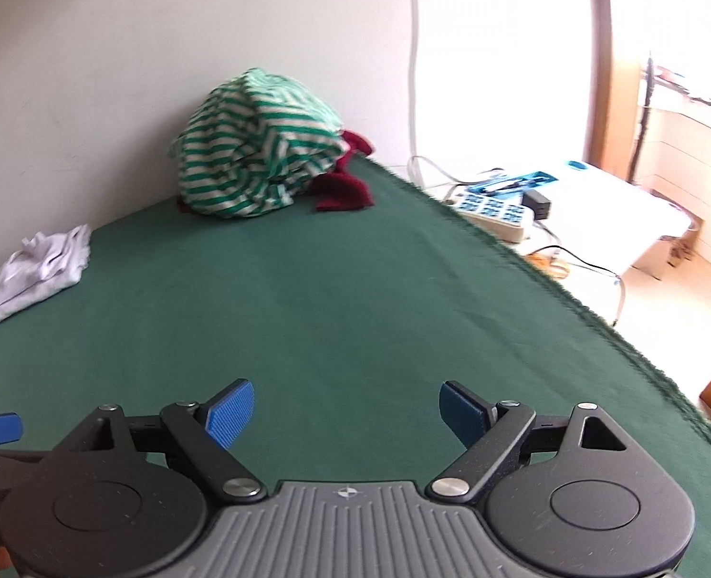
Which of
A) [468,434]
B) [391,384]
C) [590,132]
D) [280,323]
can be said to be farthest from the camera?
[590,132]

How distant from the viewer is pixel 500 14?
565mm

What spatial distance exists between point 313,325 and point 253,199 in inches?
8.70

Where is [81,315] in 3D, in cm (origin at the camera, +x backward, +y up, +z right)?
(-32.9, -2.8, -32.6)

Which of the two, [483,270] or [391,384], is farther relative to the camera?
[483,270]

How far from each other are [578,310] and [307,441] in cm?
24.1

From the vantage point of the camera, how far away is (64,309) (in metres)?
0.34

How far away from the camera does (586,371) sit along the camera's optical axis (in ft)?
0.71

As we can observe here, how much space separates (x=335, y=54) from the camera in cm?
51.8

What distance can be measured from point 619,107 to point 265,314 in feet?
4.15

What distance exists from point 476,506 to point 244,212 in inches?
17.01

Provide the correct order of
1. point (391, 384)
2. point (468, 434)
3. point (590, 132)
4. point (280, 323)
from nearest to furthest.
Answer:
point (468, 434) → point (391, 384) → point (280, 323) → point (590, 132)

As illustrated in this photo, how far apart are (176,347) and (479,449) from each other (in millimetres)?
280

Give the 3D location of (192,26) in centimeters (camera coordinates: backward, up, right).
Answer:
(-39.4, 41.1, -25.0)

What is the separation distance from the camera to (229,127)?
0.39 metres

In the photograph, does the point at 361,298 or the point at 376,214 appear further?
the point at 376,214

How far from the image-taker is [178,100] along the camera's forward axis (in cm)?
45.7

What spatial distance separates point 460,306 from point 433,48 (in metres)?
0.57

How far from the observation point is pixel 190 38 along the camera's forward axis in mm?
406

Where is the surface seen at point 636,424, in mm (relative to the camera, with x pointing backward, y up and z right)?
(-172, -90, 193)

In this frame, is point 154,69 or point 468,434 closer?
point 468,434

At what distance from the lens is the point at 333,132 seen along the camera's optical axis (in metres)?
0.41

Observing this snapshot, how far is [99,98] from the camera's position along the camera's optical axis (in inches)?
15.32
